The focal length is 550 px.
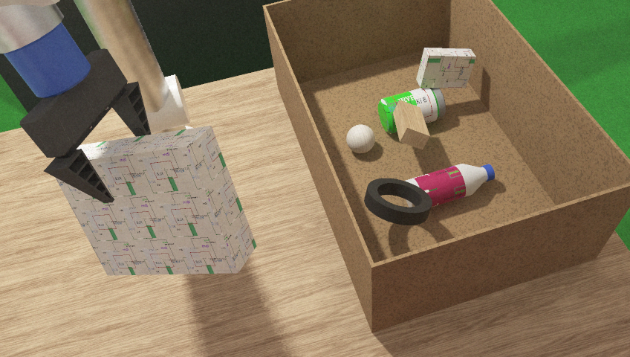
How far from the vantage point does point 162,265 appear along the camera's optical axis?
68.2 cm

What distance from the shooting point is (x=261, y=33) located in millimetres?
1512

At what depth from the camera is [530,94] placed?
0.96 metres

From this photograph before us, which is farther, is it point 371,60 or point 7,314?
point 371,60

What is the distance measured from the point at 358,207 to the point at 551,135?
35.8 centimetres

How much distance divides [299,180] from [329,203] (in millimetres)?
159

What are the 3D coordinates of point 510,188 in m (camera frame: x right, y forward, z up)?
(0.364, 1.020, -0.019)

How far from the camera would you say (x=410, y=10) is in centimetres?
117.1

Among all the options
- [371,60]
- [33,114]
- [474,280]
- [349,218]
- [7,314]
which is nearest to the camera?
[33,114]

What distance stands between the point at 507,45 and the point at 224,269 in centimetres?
66.9

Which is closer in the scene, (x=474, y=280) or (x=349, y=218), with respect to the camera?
(x=349, y=218)

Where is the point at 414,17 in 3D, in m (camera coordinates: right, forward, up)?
(0.217, 1.190, 0.349)

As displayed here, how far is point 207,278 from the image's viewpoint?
37.88 inches

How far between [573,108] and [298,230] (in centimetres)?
50.2

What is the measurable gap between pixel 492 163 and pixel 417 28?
0.36 meters

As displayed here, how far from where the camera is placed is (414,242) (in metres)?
0.97

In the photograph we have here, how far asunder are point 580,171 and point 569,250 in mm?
130

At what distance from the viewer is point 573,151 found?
2.919 feet

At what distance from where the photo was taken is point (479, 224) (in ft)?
3.21

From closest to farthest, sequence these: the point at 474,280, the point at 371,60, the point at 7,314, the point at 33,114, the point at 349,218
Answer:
the point at 33,114 → the point at 349,218 → the point at 474,280 → the point at 7,314 → the point at 371,60

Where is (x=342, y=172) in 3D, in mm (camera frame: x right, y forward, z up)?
(53, 1076, 12)

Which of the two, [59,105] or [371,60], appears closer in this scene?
[59,105]

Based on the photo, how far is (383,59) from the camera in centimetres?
125.6
